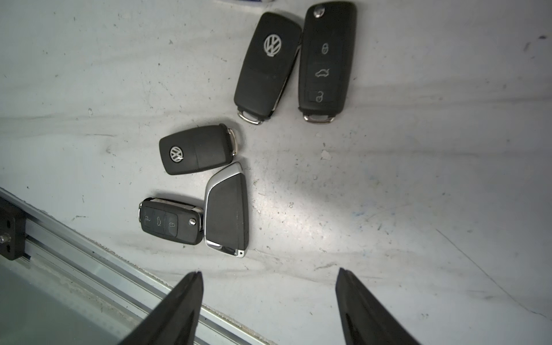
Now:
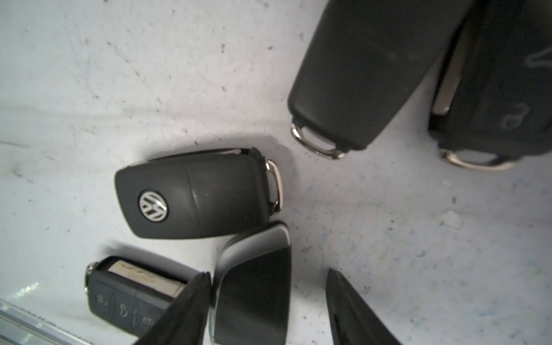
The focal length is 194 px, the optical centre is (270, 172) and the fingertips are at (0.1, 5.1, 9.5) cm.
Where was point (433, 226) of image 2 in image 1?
[318, 160]
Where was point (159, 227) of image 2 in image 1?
[179, 165]
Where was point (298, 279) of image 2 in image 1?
[254, 201]
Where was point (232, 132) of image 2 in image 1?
[214, 118]
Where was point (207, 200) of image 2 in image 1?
[201, 148]
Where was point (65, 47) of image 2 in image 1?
[140, 85]
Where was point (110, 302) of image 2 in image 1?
[152, 218]
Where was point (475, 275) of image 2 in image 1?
[347, 188]
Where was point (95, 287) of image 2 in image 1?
[144, 210]
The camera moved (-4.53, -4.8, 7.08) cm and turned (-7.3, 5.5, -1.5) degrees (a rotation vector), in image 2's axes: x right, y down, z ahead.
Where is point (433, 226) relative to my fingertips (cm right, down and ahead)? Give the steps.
Same point in image 1: (318, 160)
Lens distortion: small
Without the rotation = (318, 160) rotated by (7.3, -5.5, 1.5) degrees = (300, 136)
Disparity in x = 300 − 433 = -133 px
Pixels from centre = 300 − 270 = 30 px
Depth = (focal length × move right − pixels from centre × move ahead) ÷ disparity = (194 × (-4.53) − 30 × 7.08) ÷ (-133) = (-878.82 − 212.4) ÷ (-133) = -1091.22 ÷ (-133) = 8.2 cm
Right of the camera ≈ 6.9 cm
Down from the camera ≈ 2.1 cm
Offset = (right, down, depth) − fingertips = (6.9, 2.1, 8.2) − (0.1, 5.1, 9.5) = (6.8, -3.0, -1.3) cm
Is that point where the fingertips would close? no
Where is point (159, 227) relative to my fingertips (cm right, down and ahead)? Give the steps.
Same point in image 1: (179, 165)
Lens distortion: small
Without the rotation = (179, 165) rotated by (7.3, -5.5, 1.5) degrees = (154, 136)
Disparity in y = 136 − 227 = -91 px
Pixels from centre = 136 − 172 = -36 px
Depth = (focal length × move down − pixels from centre × move ahead) ÷ disparity = (194 × (-4.8) − (-36) × 7.08) ÷ (-91) = (-931.2 − (-254.88)) ÷ (-91) = -676.32 ÷ (-91) = 7.4 cm
Right of the camera = (x − centre x) × depth ÷ focal length = (159 − 270) × 7.4 ÷ 194 = -4.2 cm
Down from the camera = (y − centre y) × depth ÷ focal length = (227 − 172) × 7.4 ÷ 194 = 2.1 cm
Offset = (right, down, depth) − fingertips = (-4.2, 2.1, 7.4) − (0.1, 5.1, 9.5) = (-4.3, -3.0, -2.1) cm
Is that point where the fingertips would close? no
